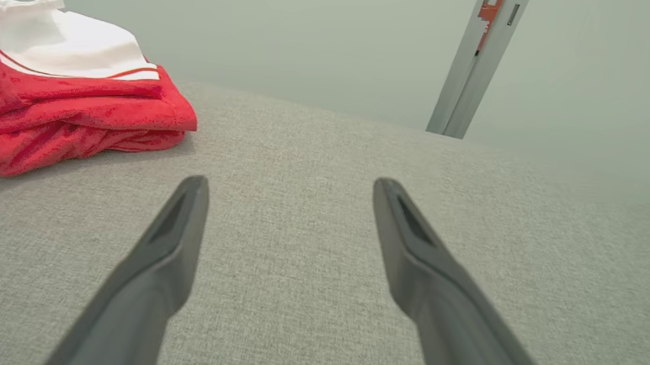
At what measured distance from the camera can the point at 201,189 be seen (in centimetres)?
9.5

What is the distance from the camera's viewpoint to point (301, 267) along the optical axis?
25.8cm

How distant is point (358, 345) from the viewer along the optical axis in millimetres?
226

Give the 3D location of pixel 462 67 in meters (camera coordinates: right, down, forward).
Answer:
(0.241, -0.204, 0.752)

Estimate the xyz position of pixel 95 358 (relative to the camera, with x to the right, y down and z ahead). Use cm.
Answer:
(-3.4, 2.6, 5.8)

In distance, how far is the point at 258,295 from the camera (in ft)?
0.771

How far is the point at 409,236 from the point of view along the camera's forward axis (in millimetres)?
87

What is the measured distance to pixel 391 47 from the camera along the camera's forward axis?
73.6 centimetres

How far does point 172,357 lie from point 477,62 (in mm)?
713

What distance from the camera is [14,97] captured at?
0.805 ft

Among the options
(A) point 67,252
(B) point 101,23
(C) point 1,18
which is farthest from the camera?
(B) point 101,23

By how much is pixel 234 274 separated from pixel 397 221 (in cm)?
17.2

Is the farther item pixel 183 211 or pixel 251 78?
pixel 251 78

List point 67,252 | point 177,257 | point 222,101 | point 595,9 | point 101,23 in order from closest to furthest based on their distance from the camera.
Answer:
point 177,257 → point 67,252 → point 101,23 → point 222,101 → point 595,9

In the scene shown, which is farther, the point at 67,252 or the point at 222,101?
the point at 222,101

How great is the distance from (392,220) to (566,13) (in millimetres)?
765

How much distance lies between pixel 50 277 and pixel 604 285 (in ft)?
1.199

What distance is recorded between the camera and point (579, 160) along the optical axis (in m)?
0.828

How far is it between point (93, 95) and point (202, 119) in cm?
11.3

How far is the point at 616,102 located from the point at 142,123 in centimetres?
80.9

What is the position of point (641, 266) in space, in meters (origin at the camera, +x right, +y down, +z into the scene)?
(0.247, 0.066, 0.347)

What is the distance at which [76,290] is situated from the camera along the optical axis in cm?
21.0

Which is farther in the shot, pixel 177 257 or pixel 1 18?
pixel 1 18
